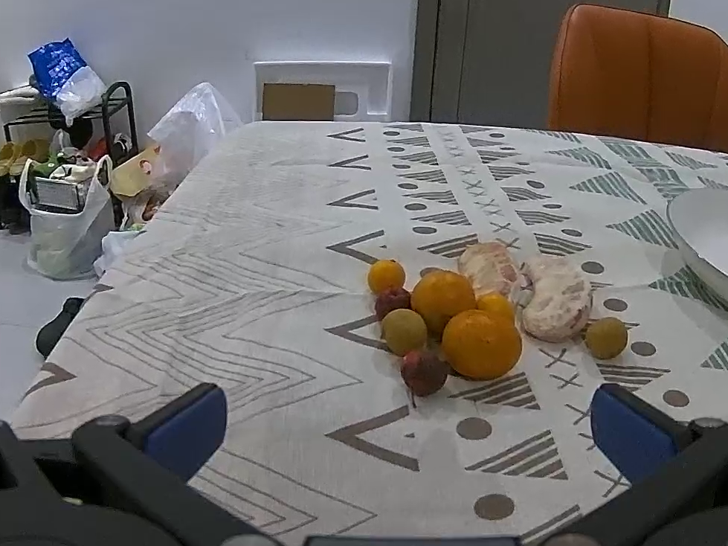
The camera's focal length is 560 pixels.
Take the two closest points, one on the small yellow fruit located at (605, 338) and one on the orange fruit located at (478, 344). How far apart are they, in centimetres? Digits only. 5
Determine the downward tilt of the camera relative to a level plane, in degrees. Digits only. 34
